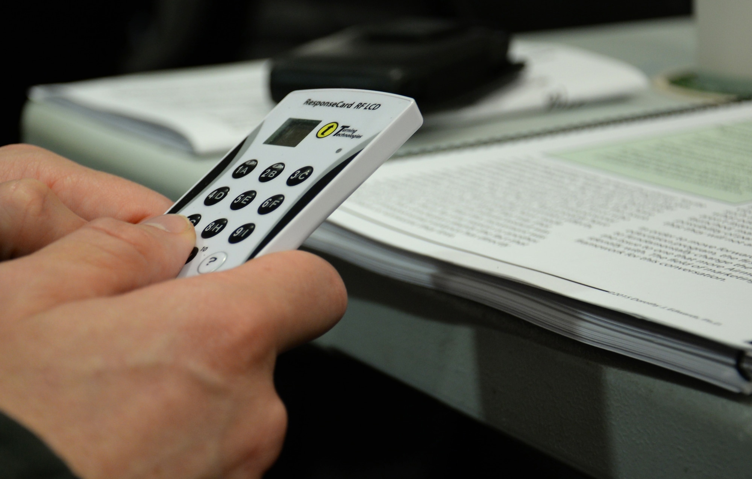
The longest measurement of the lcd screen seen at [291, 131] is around 0.7 inches.
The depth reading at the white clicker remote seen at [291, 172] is 10.4 inches.
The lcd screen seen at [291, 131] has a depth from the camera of 11.2 inches.
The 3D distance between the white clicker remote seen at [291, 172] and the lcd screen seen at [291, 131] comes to 0.9 inches.
